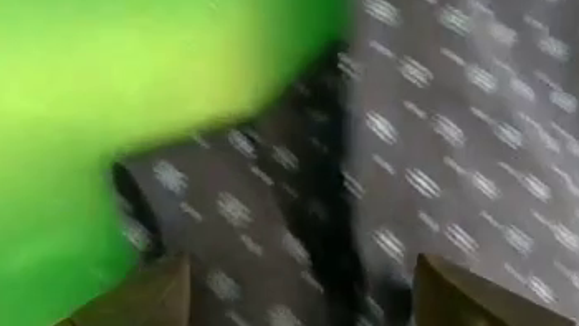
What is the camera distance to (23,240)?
11.6 cm

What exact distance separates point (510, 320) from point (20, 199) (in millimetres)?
101

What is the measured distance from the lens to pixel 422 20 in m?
0.129

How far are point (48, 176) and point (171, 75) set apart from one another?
0.125ft

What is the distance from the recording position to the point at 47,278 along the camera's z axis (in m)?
0.116

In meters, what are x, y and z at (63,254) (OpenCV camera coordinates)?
(-0.052, 0.021, 0.117)

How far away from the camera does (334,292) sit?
4.63 inches

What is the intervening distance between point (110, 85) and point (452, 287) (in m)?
0.088

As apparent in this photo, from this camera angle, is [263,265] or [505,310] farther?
[263,265]

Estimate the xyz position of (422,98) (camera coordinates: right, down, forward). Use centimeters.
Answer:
(3.0, -1.5, 12.6)

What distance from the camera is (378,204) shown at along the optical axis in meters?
0.117

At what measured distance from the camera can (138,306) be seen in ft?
0.250

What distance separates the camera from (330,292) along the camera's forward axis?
11.7 centimetres

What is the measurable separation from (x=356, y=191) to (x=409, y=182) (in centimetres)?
1.3

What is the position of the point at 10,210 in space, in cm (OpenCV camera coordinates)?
(-6.4, 1.1, 11.6)

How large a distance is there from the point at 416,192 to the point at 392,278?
0.77 inches

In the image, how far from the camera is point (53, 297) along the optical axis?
11.6cm

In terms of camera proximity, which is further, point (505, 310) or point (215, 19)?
point (215, 19)

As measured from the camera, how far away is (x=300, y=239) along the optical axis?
0.119 meters

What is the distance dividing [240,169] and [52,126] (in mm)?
45

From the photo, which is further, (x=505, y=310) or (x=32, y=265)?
(x=32, y=265)
